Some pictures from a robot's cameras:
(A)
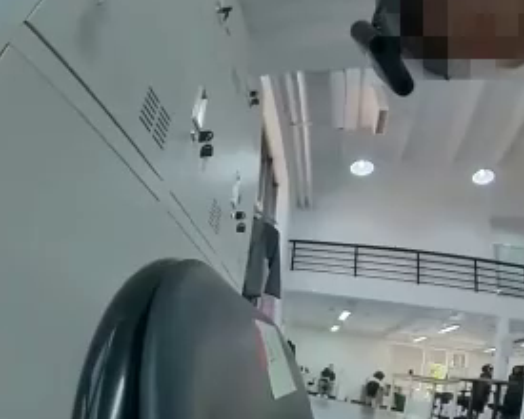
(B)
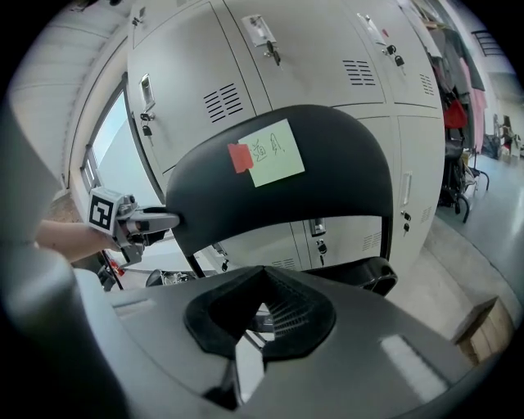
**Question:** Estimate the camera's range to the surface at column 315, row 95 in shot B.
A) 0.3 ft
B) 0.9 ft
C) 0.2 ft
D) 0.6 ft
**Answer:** D

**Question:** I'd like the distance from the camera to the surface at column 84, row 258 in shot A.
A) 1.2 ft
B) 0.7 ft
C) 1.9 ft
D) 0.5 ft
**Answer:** B

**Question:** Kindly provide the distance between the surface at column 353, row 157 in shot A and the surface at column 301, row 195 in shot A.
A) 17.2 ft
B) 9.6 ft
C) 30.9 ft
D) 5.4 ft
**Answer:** D

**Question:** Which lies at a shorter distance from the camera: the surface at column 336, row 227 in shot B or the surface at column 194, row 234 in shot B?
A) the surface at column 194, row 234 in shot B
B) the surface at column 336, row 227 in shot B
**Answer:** A

